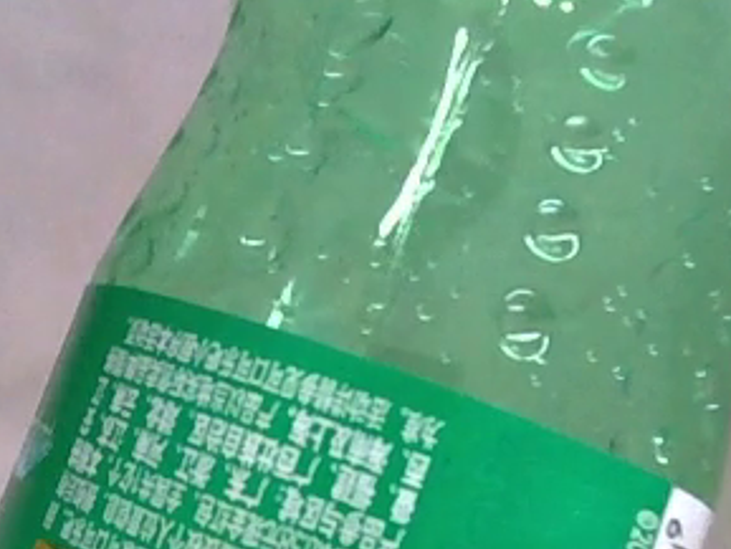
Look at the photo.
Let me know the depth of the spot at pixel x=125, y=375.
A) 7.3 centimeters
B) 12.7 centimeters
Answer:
A
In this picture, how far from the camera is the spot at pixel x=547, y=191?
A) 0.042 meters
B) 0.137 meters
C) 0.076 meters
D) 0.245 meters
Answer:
C
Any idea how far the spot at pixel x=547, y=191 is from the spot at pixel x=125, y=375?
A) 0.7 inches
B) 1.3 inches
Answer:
B
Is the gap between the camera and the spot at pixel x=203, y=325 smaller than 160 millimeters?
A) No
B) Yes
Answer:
B
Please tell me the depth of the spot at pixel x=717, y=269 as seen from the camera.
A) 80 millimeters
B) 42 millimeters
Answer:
A
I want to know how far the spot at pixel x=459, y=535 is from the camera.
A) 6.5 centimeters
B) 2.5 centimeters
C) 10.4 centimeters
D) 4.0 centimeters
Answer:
A
